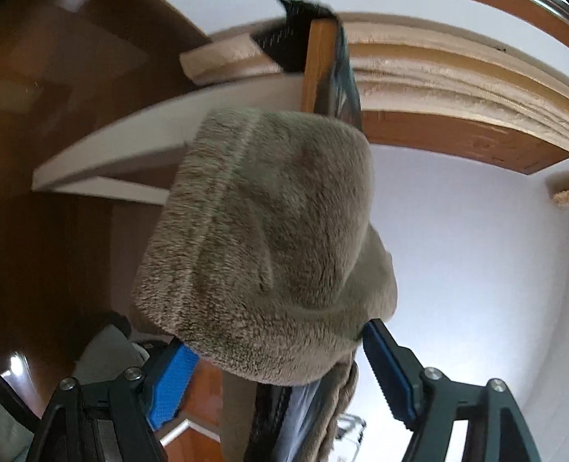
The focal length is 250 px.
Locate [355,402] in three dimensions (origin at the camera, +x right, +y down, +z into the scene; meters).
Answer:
(0.637, 1.497, 1.809)

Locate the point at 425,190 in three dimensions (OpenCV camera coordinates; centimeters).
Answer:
(97.7, -30.2, 156.0)

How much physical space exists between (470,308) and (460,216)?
694 mm

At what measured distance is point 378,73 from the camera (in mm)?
623

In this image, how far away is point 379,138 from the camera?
1.50 metres

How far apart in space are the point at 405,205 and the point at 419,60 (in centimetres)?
123.7

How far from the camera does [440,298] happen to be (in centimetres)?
155.3

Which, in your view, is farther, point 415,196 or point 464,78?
point 415,196

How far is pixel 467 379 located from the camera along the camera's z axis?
144.0 centimetres

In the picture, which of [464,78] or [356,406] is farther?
[356,406]

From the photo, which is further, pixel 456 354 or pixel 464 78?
pixel 456 354

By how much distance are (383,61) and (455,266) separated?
1.51 metres

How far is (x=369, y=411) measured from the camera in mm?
1751

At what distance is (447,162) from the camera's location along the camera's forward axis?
4.880 ft

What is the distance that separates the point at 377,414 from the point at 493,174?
2206 millimetres

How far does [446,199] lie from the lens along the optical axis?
150.8 cm

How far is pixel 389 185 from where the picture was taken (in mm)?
1653

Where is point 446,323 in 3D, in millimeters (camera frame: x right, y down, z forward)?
(1222, 670, 1533)

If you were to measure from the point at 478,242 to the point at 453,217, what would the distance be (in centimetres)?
27.1

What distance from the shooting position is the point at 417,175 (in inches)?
62.08

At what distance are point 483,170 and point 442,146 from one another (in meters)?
0.39
